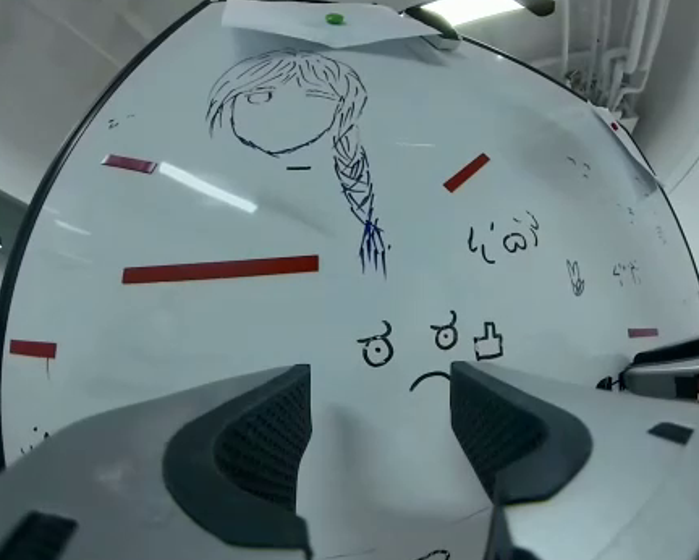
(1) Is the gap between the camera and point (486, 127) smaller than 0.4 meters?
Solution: yes
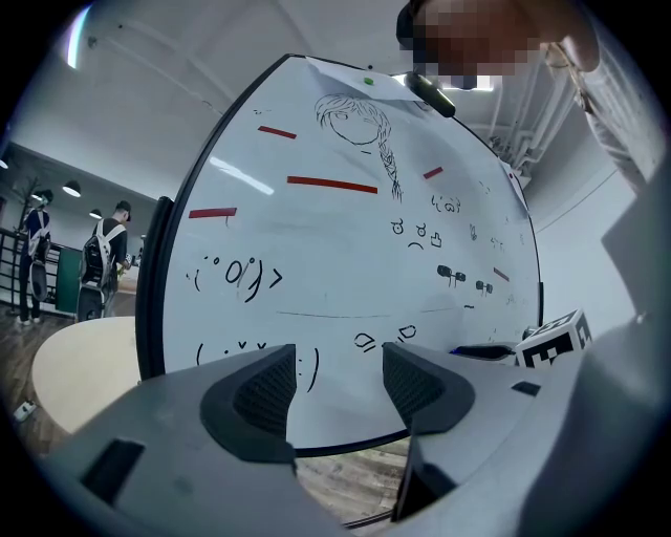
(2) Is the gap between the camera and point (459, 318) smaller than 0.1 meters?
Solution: no
